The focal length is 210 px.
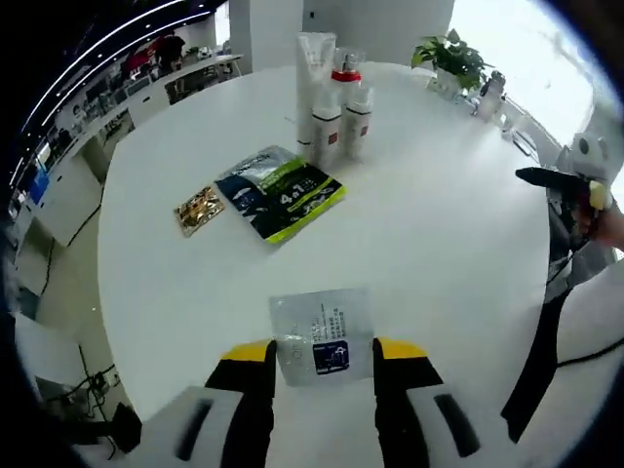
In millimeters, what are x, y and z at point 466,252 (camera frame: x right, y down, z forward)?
(188, 6, 220)

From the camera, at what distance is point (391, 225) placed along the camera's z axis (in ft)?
0.762

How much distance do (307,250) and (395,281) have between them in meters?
0.096

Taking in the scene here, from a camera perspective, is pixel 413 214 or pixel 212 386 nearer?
pixel 212 386

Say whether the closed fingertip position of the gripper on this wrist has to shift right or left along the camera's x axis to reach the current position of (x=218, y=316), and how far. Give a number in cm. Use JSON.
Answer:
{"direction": "left", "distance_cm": 9.7}

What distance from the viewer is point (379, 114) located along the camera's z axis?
38.4 centimetres

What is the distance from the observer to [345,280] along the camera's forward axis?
0.651 ft

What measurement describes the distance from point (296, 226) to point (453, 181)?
0.901 ft

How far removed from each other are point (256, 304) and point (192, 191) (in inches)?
7.79

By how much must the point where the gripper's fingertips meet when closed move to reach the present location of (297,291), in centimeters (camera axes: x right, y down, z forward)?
(-2.0, -0.9, 6.7)

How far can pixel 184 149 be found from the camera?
30.8 centimetres

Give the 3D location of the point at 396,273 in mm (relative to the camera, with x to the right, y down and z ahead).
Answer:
(78, 27, 204)

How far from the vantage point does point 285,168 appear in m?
0.260

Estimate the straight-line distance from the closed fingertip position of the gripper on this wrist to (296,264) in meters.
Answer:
0.090

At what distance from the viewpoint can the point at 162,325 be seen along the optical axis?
0.161m

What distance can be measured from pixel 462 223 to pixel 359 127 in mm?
197

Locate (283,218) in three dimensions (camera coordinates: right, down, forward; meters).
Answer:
(-0.042, -0.031, 0.223)

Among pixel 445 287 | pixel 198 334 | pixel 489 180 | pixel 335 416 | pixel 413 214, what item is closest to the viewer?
pixel 335 416

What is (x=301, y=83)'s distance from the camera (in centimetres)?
17.9

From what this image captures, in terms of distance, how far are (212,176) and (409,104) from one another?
54.9 centimetres

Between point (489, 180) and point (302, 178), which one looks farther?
point (489, 180)

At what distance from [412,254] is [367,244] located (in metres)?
0.054

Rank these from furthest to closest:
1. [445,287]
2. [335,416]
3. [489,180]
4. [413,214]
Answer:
[489,180] > [413,214] > [445,287] > [335,416]

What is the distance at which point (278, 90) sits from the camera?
452 mm

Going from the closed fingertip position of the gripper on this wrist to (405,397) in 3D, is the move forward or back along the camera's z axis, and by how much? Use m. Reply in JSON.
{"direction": "back", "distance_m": 0.070}

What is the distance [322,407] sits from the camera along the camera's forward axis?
14.0cm
